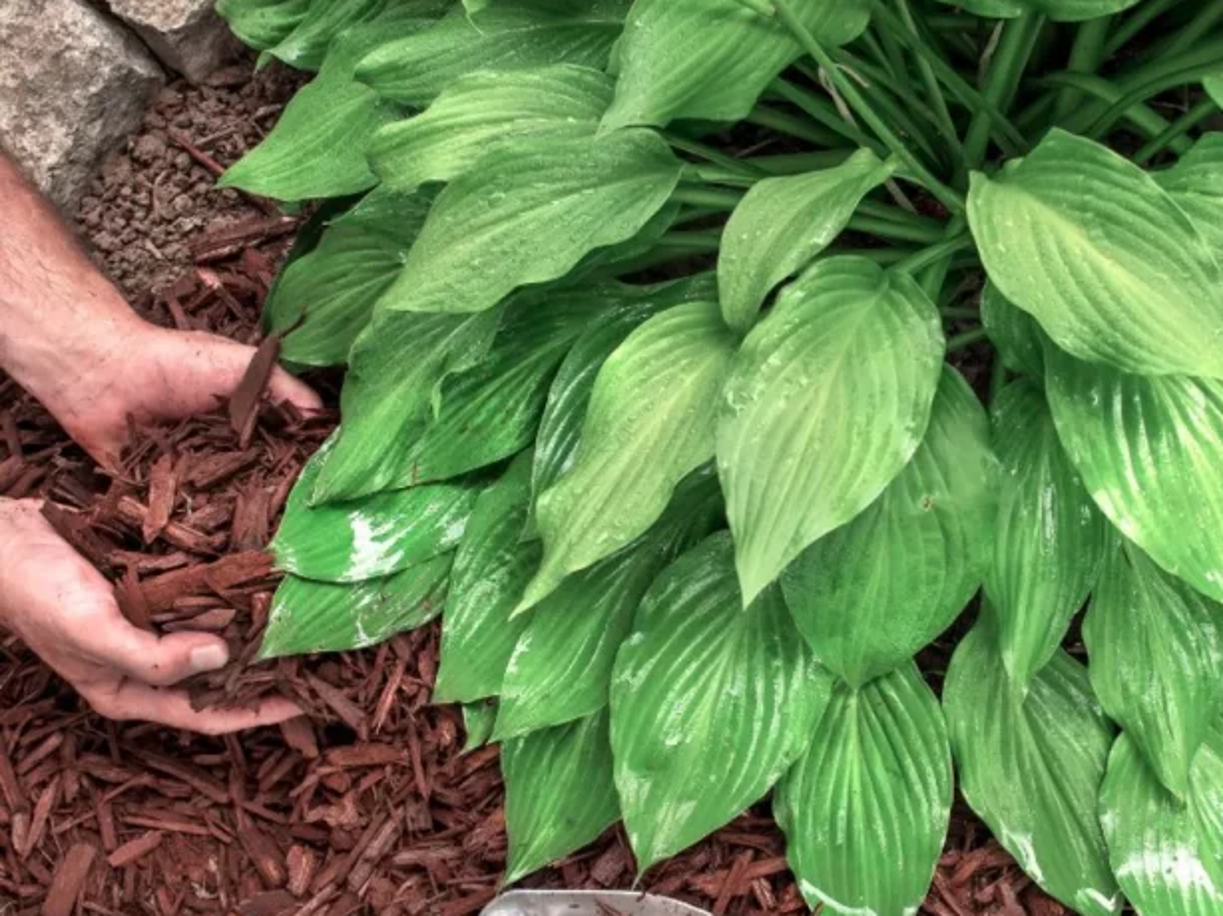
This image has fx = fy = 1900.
breadth of the green leaf at <823, 409> (inches) = 3.6
depth reading for the green leaf at <823, 409> (inches) = 34.4
the green leaf at <823, 409> overall length (inches) = 6.3
